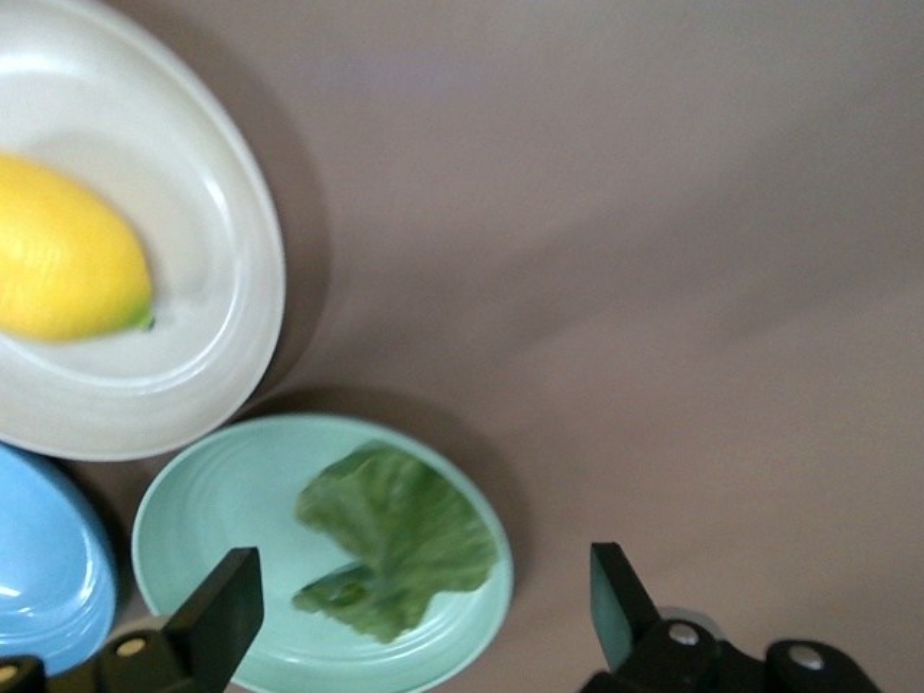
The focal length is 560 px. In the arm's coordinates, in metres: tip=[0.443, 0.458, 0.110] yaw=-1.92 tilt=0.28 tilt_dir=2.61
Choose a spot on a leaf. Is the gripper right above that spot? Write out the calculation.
Leaf: pixel (404, 534)
Spot straight below the gripper: (452, 381)
Error right in the image ~ -0.026 m
Error up in the image ~ -0.082 m
Image right, in the arm's axes = (cos(yaw), sin(yaw)) = (cos(-1.92), sin(-1.92)) = (-0.342, -0.940)
Image up, in the arm's axes = (-sin(yaw), cos(yaw)) = (0.940, -0.342)
Move = error right * image right + error up * image up = -0.026 * (-0.342, -0.940) + (-0.082) * (0.940, -0.342) = (-0.068, 0.052) m
New position = tip + move = (0.443, 0.458) + (-0.068, 0.052) = (0.375, 0.510) m
Distance to move = sqrt((-0.068)**2 + 0.052**2) = 0.086 m
Lined up (within 0.02 m)? 0.086 >= 0.02, so no
